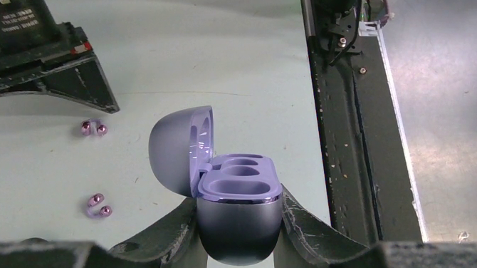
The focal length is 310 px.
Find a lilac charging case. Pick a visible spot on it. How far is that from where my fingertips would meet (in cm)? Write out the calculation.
Where the fingertips would meet: pixel (243, 192), depth ~ 14.9 cm
Lilac charging case: pixel (232, 184), depth ~ 9.8 cm
Forward = object depth - fingertip depth = 9.8 - 14.9 = -5.1 cm
Right of the fingertips ~ -0.3 cm
Down from the fingertips ~ -0.9 cm
Straight-line distance = sqrt(forward**2 + right**2 + down**2) = sqrt((-5.1)**2 + (-0.3)**2 + (-0.9)**2) = 5.2 cm
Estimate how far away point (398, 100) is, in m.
0.47
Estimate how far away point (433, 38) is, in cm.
52.4
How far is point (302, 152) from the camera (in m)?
0.42
